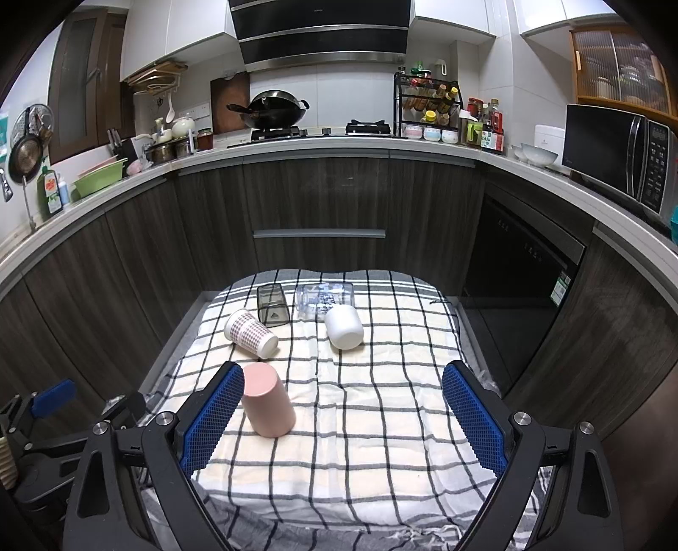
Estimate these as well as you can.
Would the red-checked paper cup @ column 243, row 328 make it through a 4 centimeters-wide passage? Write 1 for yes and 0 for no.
0
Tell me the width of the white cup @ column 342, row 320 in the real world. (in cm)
6.5 centimeters
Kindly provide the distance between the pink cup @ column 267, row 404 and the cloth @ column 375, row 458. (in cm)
17.0 centimeters
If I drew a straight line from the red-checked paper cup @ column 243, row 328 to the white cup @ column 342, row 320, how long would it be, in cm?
18.4 centimeters
